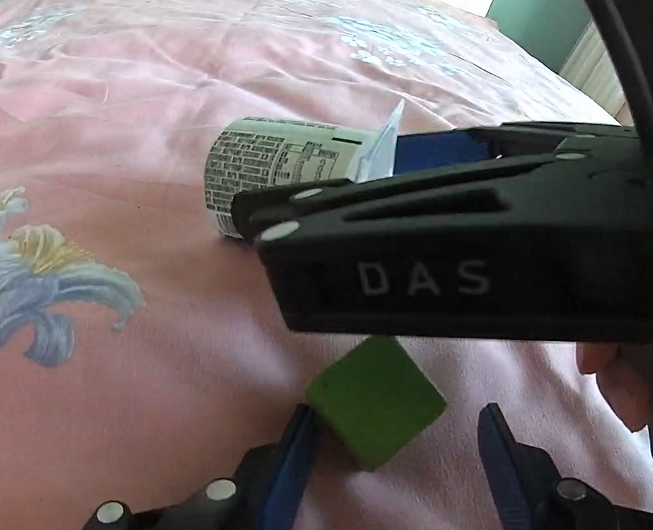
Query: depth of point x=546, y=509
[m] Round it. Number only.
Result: 0.06
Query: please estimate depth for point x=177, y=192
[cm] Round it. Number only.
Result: 17
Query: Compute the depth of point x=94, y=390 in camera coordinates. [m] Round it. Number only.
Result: 0.10
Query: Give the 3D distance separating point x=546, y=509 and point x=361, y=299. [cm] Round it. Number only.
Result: 6
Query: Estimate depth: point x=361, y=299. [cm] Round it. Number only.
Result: 6
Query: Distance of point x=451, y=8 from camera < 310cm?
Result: yes
